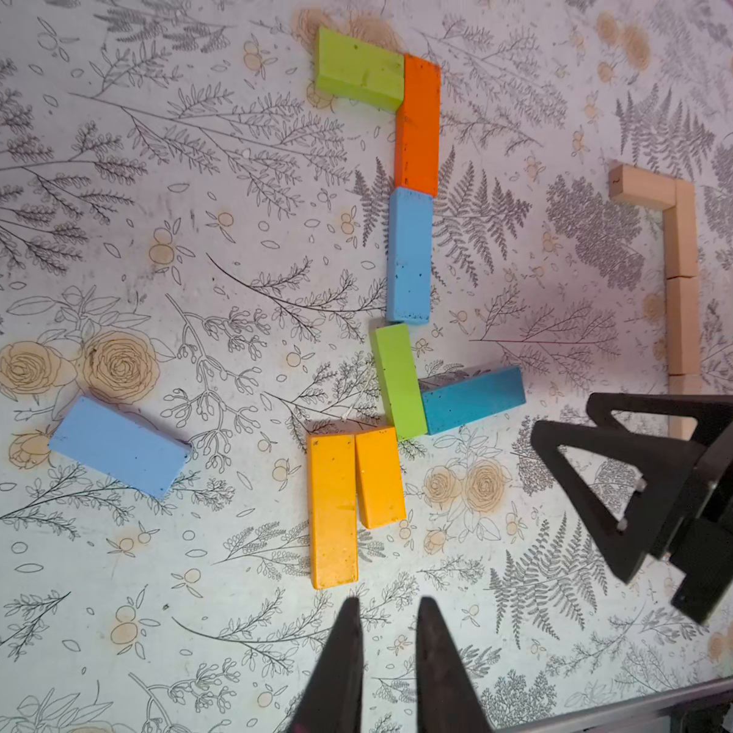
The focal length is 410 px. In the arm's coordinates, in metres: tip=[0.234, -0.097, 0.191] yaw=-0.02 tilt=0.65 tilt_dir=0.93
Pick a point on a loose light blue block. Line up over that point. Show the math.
Loose light blue block: at (120, 444)
Where the gripper would land: (277, 479)
Gap right in the picture ≈ -0.083 m
Gap up in the picture ≈ 0.025 m
Picture right, in the arm's axes = (cos(yaw), sin(yaw)) = (cos(-0.02), sin(-0.02)) = (1.000, -0.020)
Picture up, in the arm's axes = (-sin(yaw), cos(yaw)) = (0.020, 1.000)
Move = gap right × picture right + gap up × picture up = -0.083 × (1.000, -0.020) + 0.025 × (0.020, 1.000) = (-0.083, 0.027) m
New position = tip + move = (0.234, -0.097) + (-0.083, 0.027) = (0.151, -0.070) m
Length of the move = √((-0.083)² + 0.027²) = 0.087 m
Lined up before moving (within 0.02 m)? 0.087 ≥ 0.02, so no
